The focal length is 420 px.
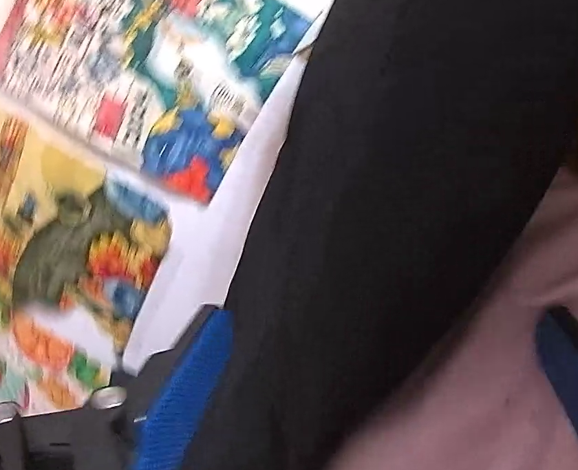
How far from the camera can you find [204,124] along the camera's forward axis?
19.14 inches

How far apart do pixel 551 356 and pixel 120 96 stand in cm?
49.6

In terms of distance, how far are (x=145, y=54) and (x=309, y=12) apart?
0.20m

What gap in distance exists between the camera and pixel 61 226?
0.49 m

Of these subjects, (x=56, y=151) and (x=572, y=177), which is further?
(x=56, y=151)

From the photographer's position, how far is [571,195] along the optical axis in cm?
10.0

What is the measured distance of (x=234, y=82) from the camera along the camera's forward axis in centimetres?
47.5

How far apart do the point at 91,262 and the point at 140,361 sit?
16.4cm

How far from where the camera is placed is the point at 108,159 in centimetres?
48.0

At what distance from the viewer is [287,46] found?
46.9 centimetres

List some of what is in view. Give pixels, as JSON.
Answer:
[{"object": "sleeve", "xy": [459, 74]}]

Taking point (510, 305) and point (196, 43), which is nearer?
point (510, 305)

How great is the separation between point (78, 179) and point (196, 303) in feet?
0.74

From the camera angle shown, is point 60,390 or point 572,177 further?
point 60,390

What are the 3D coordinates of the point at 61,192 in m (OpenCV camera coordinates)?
(-0.294, -0.044, 0.480)

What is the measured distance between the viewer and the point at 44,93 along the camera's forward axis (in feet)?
1.43

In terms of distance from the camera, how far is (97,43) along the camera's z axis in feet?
1.41

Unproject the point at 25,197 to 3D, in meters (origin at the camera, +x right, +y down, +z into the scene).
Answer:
(-0.349, -0.037, 0.471)
